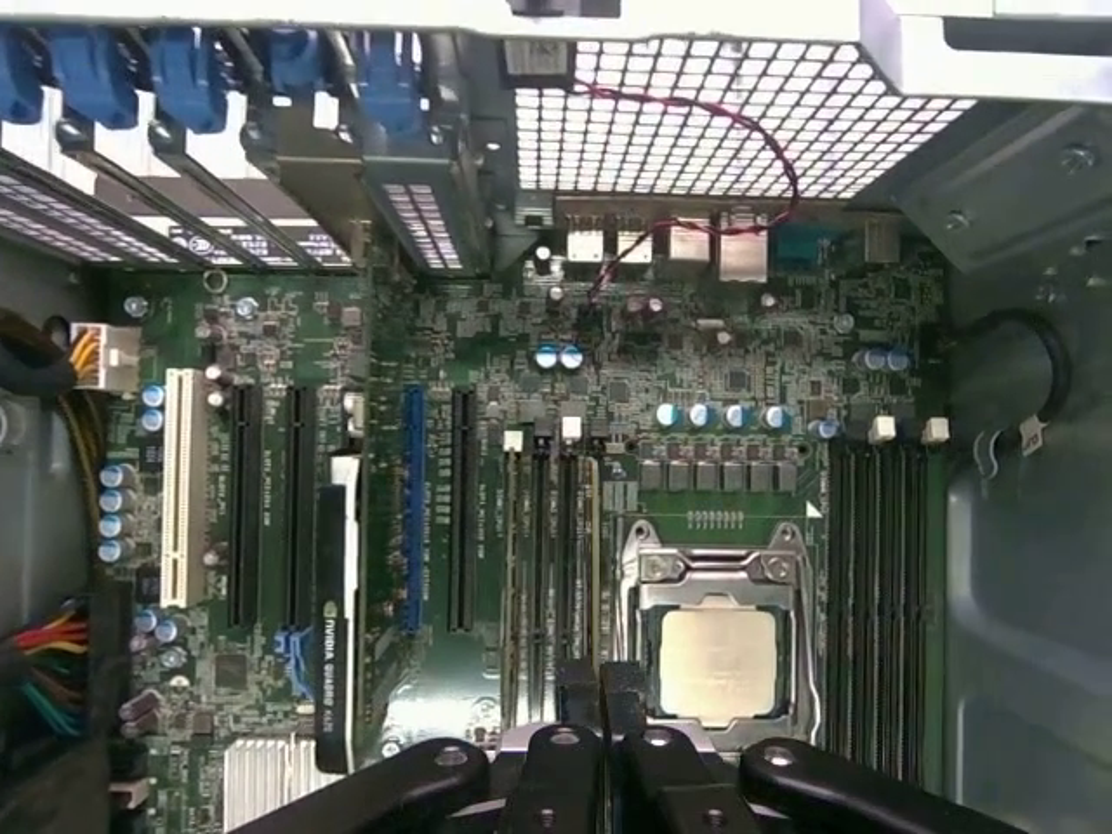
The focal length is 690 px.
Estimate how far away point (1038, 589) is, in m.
0.222
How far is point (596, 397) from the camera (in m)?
0.264
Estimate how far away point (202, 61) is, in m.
0.139
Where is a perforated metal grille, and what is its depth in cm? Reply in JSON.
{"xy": [817, 96], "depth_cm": 16.1}
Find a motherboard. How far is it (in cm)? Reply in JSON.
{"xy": [400, 494], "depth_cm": 23.1}
